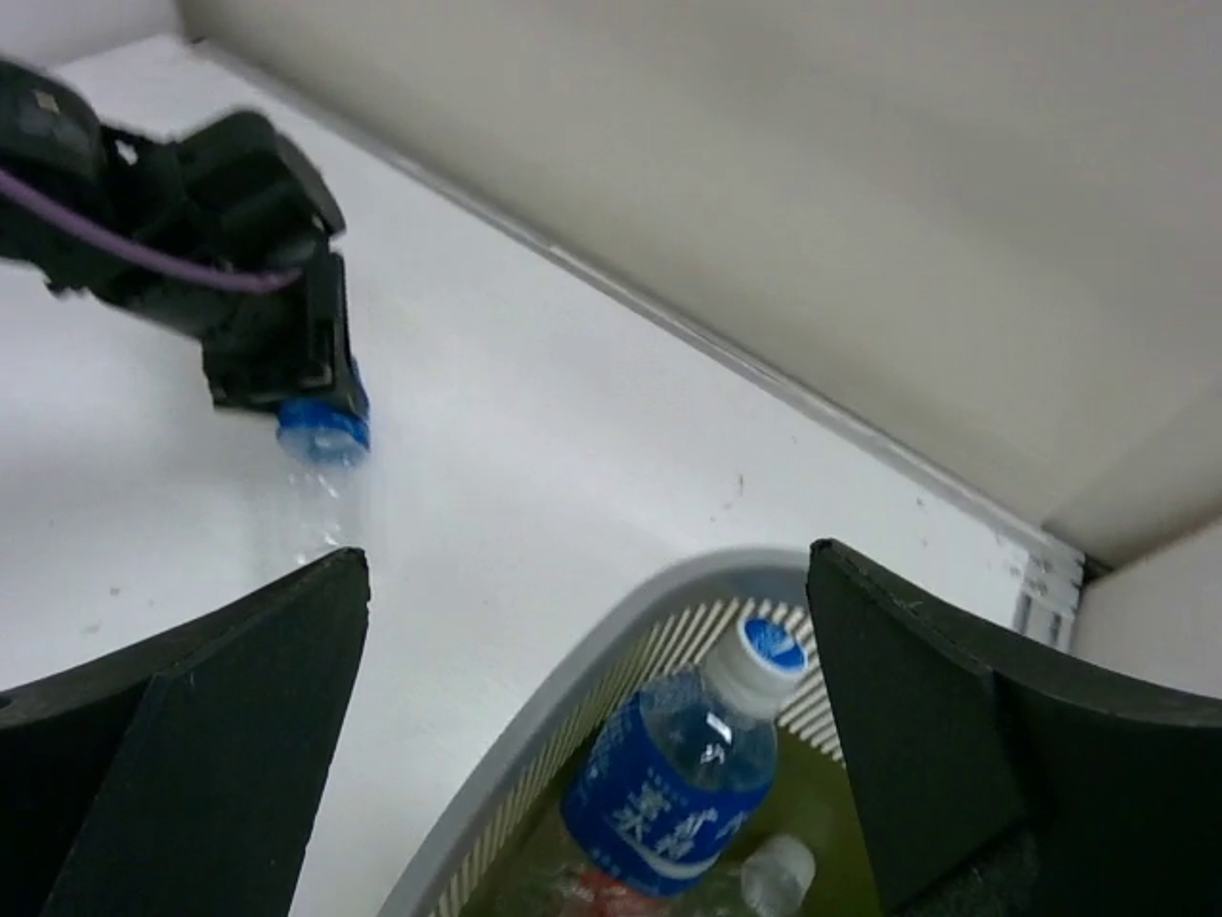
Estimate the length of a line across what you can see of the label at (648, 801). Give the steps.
Real size ≈ 5.8 cm
Opposite edges: (587, 762), (721, 849)
Apparent size = √((721 - 587)² + (849 - 762)²) = 160 px
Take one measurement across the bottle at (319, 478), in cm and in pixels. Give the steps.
Real size ≈ 5.2 cm
Opposite edges: (288, 482), (360, 475)
Apparent size = √((360 - 288)² + (482 - 475)²) = 72 px
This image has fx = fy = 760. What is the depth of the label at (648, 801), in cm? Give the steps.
Distance = focal length · real size / apparent size = 760 · 5.8 / 160 = 27.6 cm
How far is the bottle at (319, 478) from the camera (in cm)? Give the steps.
Distance = focal length · real size / apparent size = 760 · 5.2 / 72 = 54.9 cm
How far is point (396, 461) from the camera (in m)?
0.597
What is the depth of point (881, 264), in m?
0.660
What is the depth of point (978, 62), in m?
0.531
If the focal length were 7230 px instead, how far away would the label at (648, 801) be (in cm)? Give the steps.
Distance = focal length · real size / apparent size = 7230 · 5.8 / 160 = 262.1 cm
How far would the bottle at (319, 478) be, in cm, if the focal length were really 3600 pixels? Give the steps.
Distance = focal length · real size / apparent size = 3600 · 5.2 / 72 = 260.0 cm
